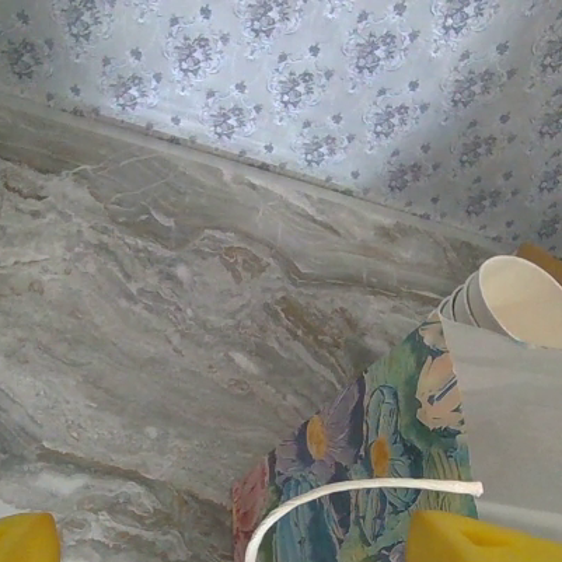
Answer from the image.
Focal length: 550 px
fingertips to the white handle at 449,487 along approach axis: 81 millimeters
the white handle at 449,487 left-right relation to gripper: right
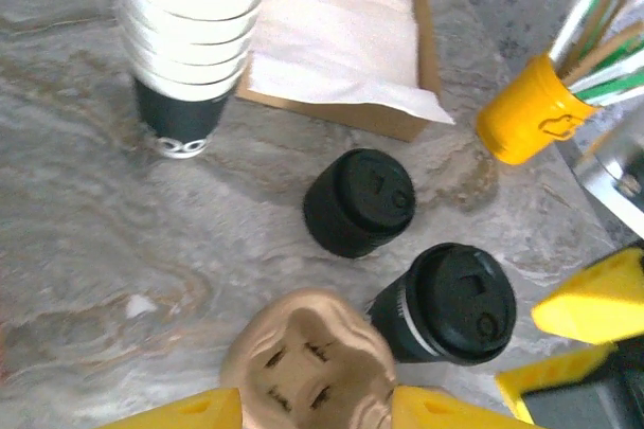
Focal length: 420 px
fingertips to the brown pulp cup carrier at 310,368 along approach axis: 181 millimeters
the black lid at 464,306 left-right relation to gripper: right
